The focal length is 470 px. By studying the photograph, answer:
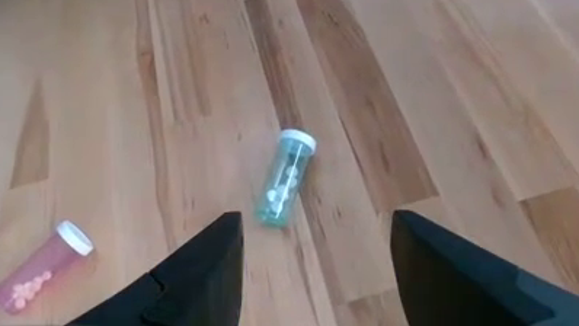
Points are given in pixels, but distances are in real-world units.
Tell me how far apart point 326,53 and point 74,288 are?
0.254 metres

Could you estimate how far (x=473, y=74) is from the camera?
35.4 centimetres

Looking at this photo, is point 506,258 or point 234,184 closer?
point 506,258

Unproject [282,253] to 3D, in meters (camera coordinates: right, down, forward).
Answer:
(-0.004, 0.058, 0.306)

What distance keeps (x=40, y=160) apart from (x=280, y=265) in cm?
21.0

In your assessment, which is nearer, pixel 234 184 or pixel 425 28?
pixel 234 184

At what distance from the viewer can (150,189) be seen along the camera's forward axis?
340 mm

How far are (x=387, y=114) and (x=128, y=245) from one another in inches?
8.08

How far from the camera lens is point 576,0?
376 millimetres

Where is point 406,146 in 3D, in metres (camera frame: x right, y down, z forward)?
(0.082, -0.012, 0.332)

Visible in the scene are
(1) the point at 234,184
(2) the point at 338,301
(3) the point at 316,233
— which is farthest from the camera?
(1) the point at 234,184

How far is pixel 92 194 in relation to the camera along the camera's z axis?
1.126 feet

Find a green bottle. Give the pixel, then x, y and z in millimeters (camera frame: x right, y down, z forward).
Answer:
(284, 178), at (-4, 10, 318)

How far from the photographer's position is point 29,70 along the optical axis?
16.25 inches

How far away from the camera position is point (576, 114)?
0.328 m

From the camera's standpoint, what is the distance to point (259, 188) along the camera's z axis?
330 millimetres

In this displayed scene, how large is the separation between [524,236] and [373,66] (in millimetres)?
163

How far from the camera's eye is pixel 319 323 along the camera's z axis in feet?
0.928
